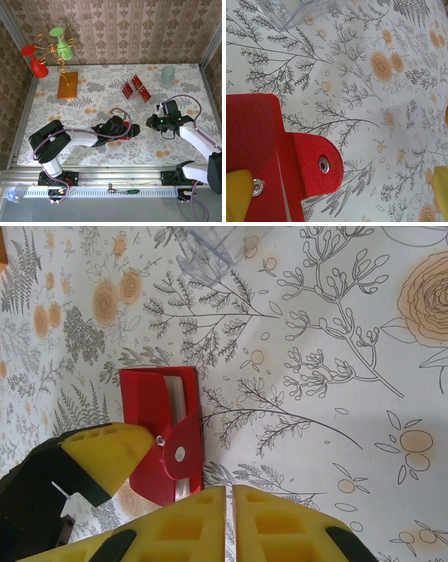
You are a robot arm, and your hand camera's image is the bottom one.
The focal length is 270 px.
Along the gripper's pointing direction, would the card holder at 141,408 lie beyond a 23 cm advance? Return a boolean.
False
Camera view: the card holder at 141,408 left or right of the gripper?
Left
